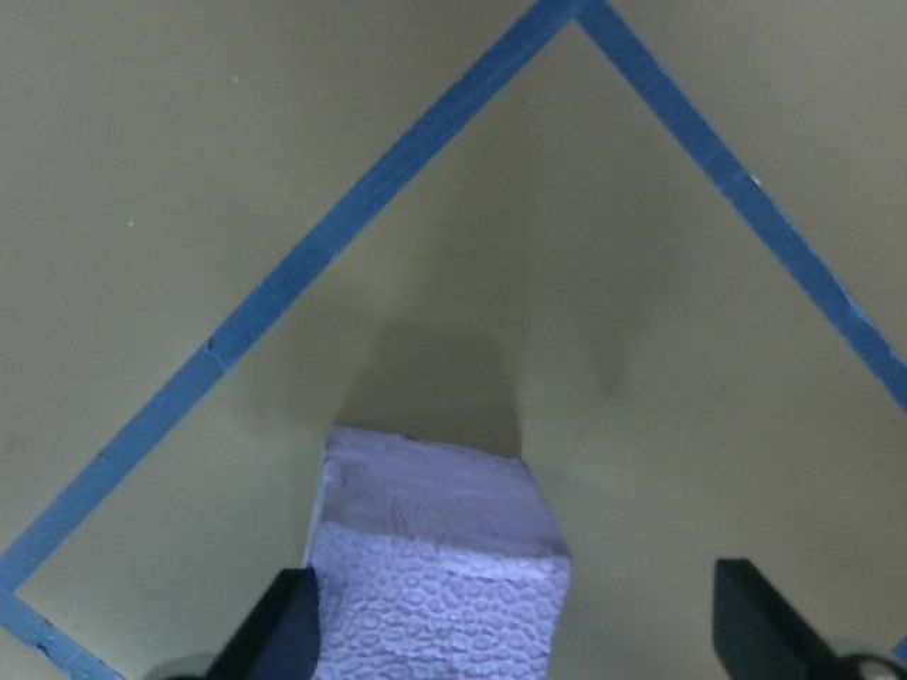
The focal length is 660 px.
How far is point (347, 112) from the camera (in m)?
0.178
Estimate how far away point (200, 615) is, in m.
0.196
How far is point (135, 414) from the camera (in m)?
0.185
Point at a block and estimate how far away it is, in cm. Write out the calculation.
Position in the image: (440, 556)
Endpoints: (306, 553), (567, 553)
Apparent size = 567 - 306 = 261 px
Physical size: about 5.6 cm
Distance = focal length * physical size / apparent size = 660 * 5.6 / 261 = 14.2 cm
